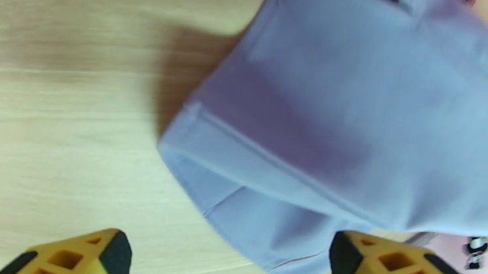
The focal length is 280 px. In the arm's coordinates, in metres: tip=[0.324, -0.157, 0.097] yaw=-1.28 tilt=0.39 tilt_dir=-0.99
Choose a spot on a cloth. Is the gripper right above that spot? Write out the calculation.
Cloth: pixel (342, 119)
Where the gripper would land: (176, 142)
Offset right in the image ≈ 0.080 m
Offset up in the image ≈ 0.023 m
Image right, in the arm's axes = (cos(yaw), sin(yaw)) = (cos(-1.28), sin(-1.28)) = (0.287, -0.958)
Image up, in the arm's axes = (-sin(yaw), cos(yaw)) = (0.958, 0.287)
Move = offset right × image right + offset up × image up = 0.080 × (0.287, -0.958) + 0.023 × (0.958, 0.287) = (0.045, -0.070) m
Goal = tip + move = (0.324, -0.157) + (0.045, -0.070) = (0.369, -0.227) m
Distance to move = √(0.045² + (-0.070)²) = 0.083 m
Lined up (within 0.02 m)? 0.083 ≥ 0.02, so no
